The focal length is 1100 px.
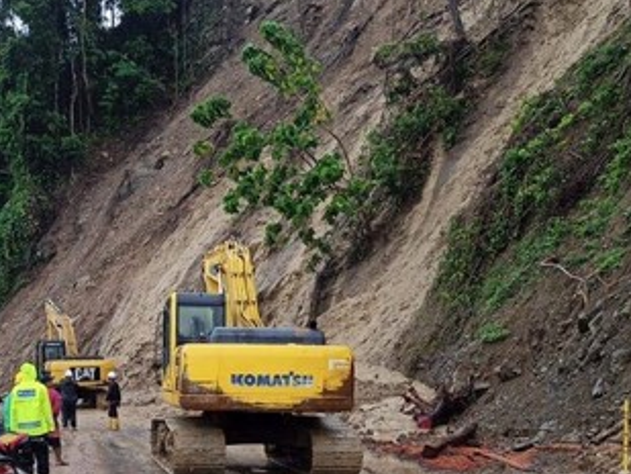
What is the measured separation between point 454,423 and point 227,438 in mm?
3999

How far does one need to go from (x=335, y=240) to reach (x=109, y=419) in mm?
8790

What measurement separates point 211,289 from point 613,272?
8060mm

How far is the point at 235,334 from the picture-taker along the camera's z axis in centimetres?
1524

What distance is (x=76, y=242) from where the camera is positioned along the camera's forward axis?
48.5 metres

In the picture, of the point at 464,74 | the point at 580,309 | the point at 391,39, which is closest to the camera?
the point at 580,309

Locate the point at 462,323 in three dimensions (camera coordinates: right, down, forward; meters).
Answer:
(2.77, 1.65, 21.41)

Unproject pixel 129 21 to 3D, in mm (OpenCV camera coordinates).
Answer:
(-8995, -10465, 52749)

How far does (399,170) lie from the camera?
28.6 m

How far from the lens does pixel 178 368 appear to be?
15132 mm

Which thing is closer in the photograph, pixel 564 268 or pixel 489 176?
pixel 564 268

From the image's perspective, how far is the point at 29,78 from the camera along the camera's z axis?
49.6 metres

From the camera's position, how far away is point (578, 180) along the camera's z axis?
20.1 metres

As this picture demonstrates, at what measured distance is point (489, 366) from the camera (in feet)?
60.1

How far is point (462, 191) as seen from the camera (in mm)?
26258

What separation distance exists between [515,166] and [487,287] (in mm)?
2902

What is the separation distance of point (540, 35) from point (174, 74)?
2713 cm

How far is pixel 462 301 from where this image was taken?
21834 mm

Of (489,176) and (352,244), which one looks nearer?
(489,176)

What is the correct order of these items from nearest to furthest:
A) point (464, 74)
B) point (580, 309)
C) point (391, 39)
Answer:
point (580, 309), point (464, 74), point (391, 39)

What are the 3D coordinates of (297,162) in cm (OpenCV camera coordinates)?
(-55, -217, 3214)

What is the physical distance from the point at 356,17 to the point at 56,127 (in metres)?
15.7

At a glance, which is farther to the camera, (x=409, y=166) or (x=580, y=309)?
(x=409, y=166)
